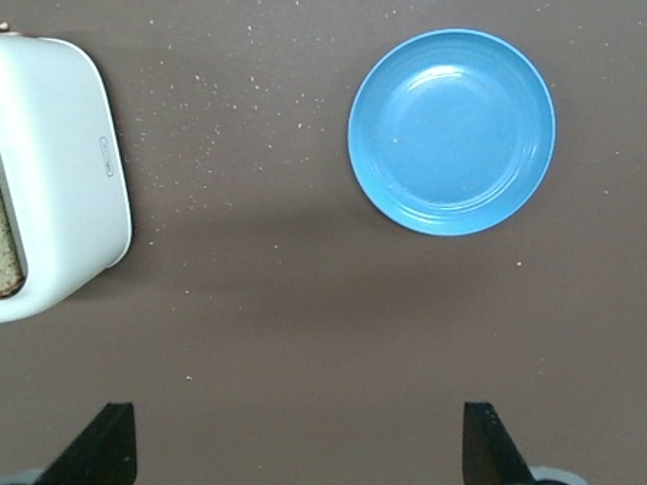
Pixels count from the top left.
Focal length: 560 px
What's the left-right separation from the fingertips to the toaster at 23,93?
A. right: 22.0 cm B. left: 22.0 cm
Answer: B.
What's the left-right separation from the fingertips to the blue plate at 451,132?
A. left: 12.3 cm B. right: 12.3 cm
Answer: B.
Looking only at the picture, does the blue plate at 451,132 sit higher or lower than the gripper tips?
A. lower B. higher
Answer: B.
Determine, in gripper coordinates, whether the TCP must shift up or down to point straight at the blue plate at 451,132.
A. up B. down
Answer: A.
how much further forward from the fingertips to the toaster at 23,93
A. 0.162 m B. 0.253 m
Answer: B.
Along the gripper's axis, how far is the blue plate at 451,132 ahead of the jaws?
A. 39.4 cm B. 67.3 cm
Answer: A.
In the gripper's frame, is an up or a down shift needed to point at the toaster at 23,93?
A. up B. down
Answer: A.
